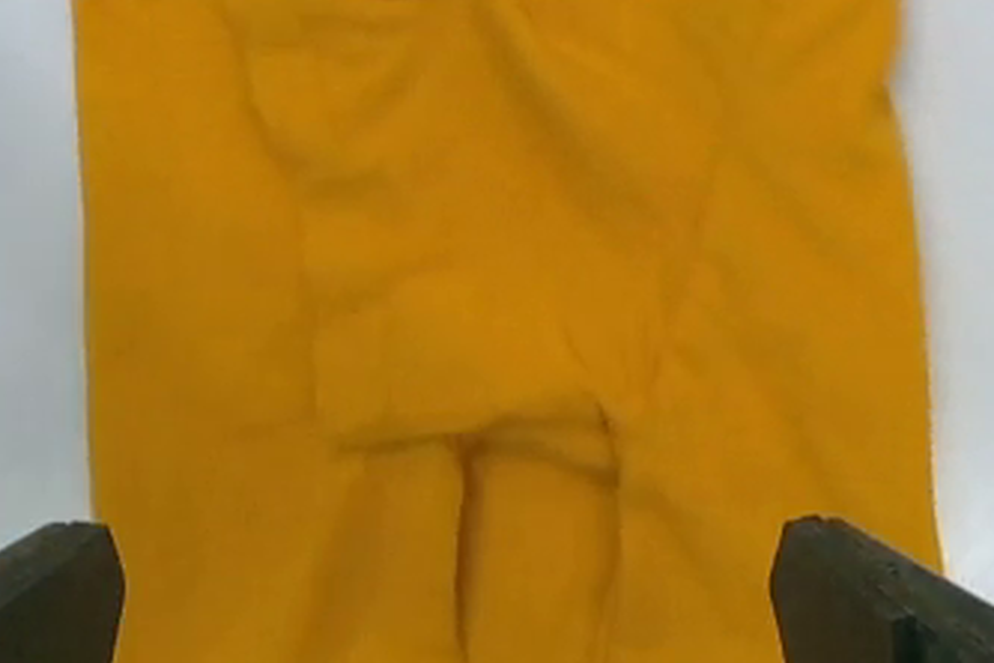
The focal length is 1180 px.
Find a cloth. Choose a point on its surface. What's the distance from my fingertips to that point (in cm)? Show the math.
Where the fingertips would meet: at (443, 547), depth ≈ 14.9 cm
Cloth: at (505, 279), depth ≈ 31.4 cm
Ahead = object depth − fingertip depth = 31.4 − 14.9 = 16.5 cm
Right of the fingertips ≈ 1.0 cm
Down from the fingertips ≈ -5.0 cm
Total distance = √(ahead² + right² + down²) = √(16.5² + 1.0² + (-5.0)²) = 17.3 cm
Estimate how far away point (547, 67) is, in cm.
31.8
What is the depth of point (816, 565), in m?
0.134
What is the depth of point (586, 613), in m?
0.306
